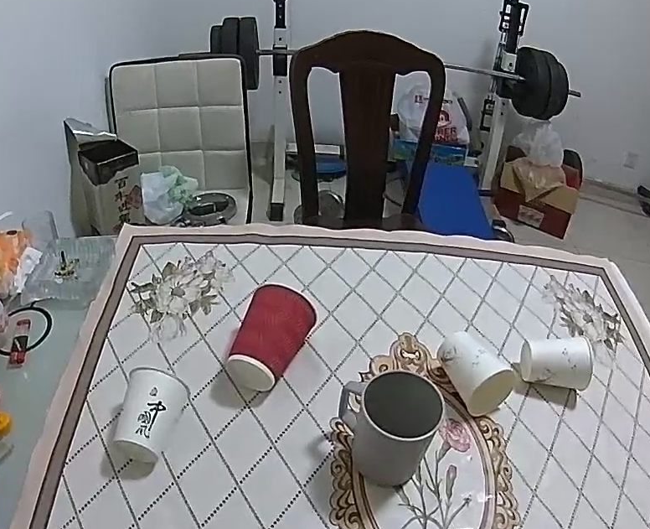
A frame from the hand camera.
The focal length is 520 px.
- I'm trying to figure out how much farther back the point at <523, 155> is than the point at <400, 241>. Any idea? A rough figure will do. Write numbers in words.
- One hundred forty-nine centimetres
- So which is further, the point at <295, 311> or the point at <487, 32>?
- The point at <487, 32>
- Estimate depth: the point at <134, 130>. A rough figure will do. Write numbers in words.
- One hundred fifty centimetres
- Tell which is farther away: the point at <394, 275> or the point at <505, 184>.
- The point at <505, 184>
